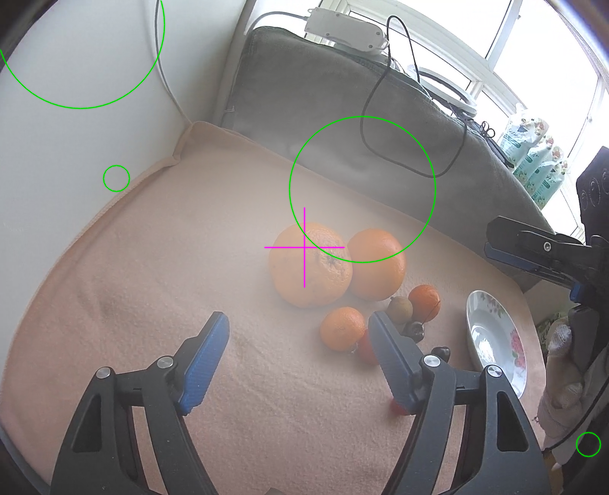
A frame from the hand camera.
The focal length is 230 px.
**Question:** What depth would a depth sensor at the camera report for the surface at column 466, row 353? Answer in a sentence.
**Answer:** The surface at column 466, row 353 appears at a camera distance of 21.9 centimeters.

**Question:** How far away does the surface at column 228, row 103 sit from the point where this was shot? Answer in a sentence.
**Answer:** The camera sees the surface at column 228, row 103 at a depth of 28.2 centimeters.

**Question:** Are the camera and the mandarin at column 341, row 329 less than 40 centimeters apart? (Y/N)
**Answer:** Y

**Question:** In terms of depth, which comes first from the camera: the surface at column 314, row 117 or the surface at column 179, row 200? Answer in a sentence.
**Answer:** When the surface at column 314, row 117 and the surface at column 179, row 200 are compared by distance to the camera, the closer is the surface at column 179, row 200.

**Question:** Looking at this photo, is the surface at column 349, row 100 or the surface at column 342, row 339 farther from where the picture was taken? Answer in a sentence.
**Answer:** Measured from the camera, the farther of the surface at column 349, row 100 and the surface at column 342, row 339 is the surface at column 349, row 100.

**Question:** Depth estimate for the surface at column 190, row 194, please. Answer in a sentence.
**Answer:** The camera's distance to the surface at column 190, row 194 comes out to 23.4 centimeters.

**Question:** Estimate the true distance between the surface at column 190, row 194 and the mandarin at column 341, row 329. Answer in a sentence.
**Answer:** The estimated distance from the mandarin at column 341, row 329 to the surface at column 190, row 194 is 20.7 centimeters.

